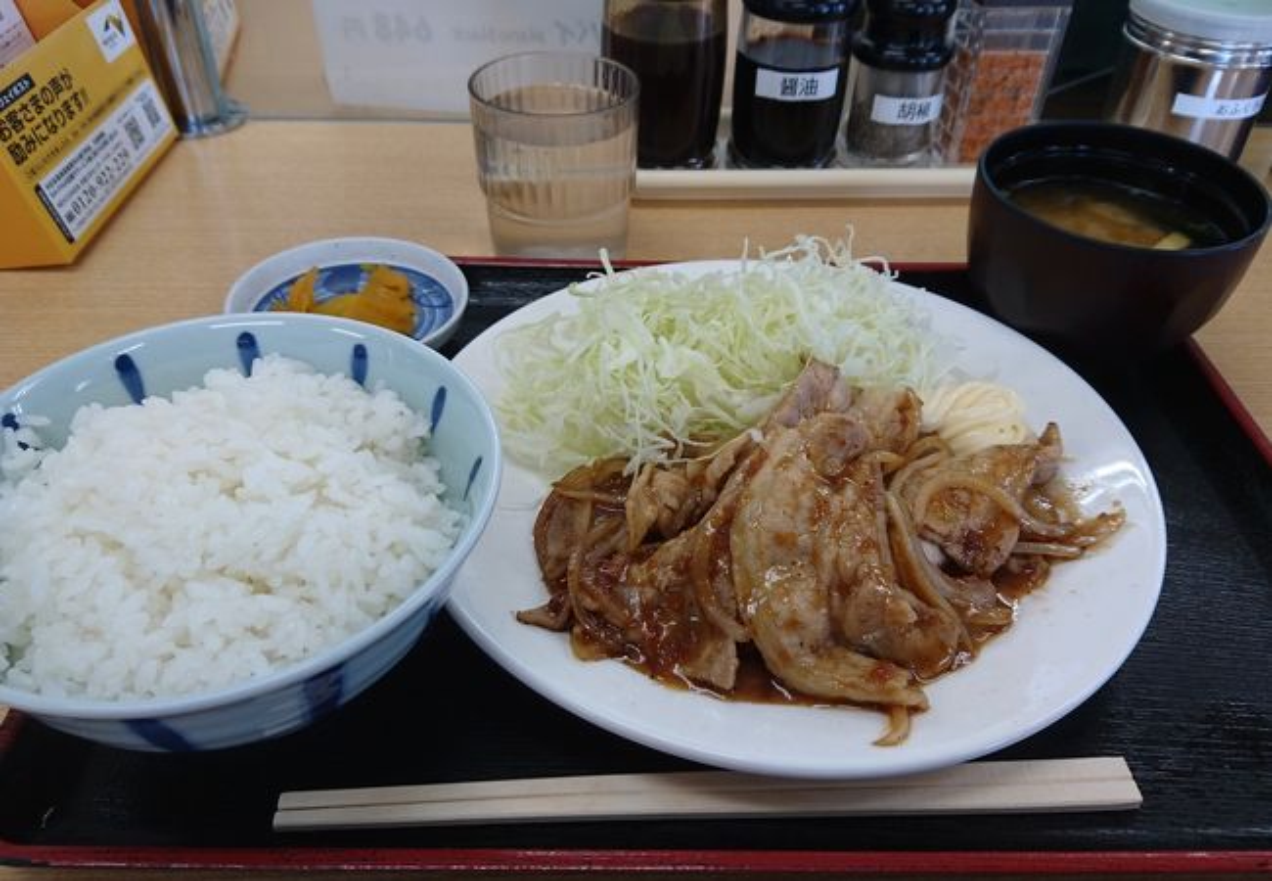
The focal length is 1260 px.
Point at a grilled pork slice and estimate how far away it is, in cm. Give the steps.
Position in the image: (981, 500)
Edge pixels: (932, 541), (1059, 435)
Size in pixels = sqrt((1059 - 932)^2 + (541 - 435)^2) = 165 px
Physical size ≈ 4.8 cm
Distance = focal length * physical size / size in pixels = 1260 * 4.8 / 165 = 36.7 cm
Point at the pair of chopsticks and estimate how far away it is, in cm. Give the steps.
Position in the image: (721, 799)
Edge pixels: (274, 817), (1137, 788)
Size in pixels = sqrt((1137 - 274)^2 + (817 - 788)^2) = 863 px
Physical size ≈ 21.8 cm
Distance = focal length * physical size / size in pixels = 1260 * 21.8 / 863 = 31.8 cm
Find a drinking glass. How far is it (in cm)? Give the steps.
Position in the image: (556, 151)
Edge pixels: (546, 53), (566, 255)
Size in pixels = sqrt((566 - 546)^2 + (255 - 53)^2) = 203 px
Physical size ≈ 8.1 cm
Distance = focal length * physical size / size in pixels = 1260 * 8.1 / 203 = 50.3 cm
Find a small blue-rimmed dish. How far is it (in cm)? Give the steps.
Position in the image: (353, 275)
Edge pixels: (239, 277), (466, 288)
Size in pixels = sqrt((466 - 239)^2 + (288 - 277)^2) = 227 px
Physical size ≈ 8.6 cm
Distance = focal length * physical size / size in pixels = 1260 * 8.6 / 227 = 47.7 cm
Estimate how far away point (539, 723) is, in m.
0.34
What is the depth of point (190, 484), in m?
0.33
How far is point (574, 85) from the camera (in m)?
0.52
